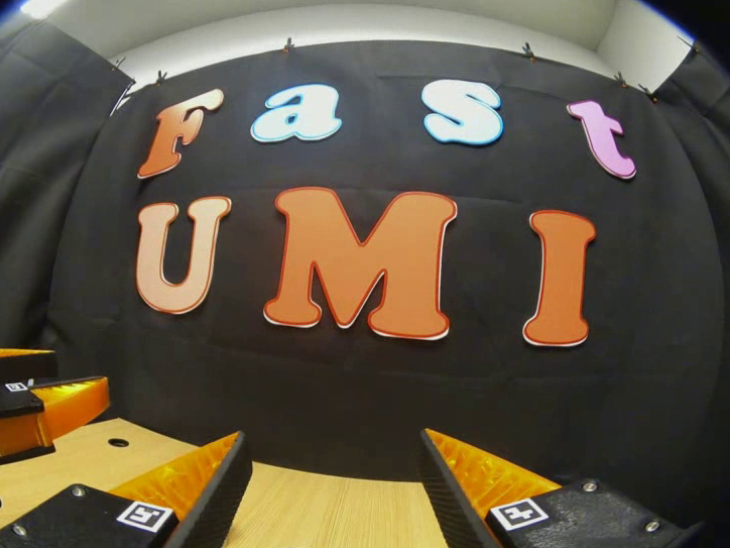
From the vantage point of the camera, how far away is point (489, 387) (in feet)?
1.768

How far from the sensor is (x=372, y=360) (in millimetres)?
575

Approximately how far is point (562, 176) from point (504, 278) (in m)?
0.296

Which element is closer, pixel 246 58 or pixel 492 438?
pixel 492 438

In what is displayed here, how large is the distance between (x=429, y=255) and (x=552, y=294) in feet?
0.814

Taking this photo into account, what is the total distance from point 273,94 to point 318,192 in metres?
0.402

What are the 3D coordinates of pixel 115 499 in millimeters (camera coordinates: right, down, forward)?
(-72, 74, 50)

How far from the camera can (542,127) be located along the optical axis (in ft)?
1.955

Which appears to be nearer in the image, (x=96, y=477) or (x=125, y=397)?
(x=96, y=477)

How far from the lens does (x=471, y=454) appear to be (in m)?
0.108

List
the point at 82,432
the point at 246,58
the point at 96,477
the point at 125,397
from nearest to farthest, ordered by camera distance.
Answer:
the point at 96,477
the point at 82,432
the point at 125,397
the point at 246,58

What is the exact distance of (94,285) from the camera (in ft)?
2.134

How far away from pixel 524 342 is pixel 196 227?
73.9 centimetres

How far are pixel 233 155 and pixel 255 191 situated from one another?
0.481ft

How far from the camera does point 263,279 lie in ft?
2.037

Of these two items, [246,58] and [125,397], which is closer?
[125,397]

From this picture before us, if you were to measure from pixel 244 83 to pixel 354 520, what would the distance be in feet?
3.970

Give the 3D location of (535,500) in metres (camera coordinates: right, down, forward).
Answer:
(0.053, 0.072, 0.062)

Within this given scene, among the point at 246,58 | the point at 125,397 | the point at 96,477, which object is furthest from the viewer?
the point at 246,58

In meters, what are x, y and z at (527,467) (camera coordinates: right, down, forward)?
(0.368, 0.455, 0.512)

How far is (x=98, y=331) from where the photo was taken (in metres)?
0.646

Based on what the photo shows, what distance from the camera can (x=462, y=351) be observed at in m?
0.551

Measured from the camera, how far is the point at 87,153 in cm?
69.2
